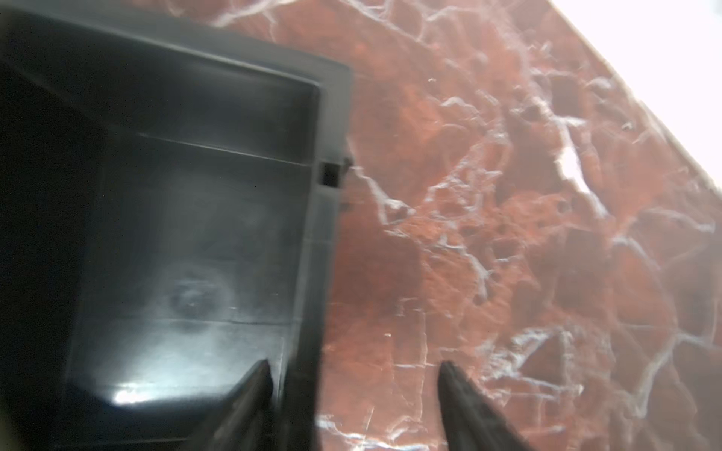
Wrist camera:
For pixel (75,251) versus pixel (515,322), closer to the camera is pixel (75,251).
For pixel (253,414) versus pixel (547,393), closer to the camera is pixel (253,414).
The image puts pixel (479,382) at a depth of 6.9 in.
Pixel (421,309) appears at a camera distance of 6.6 in.
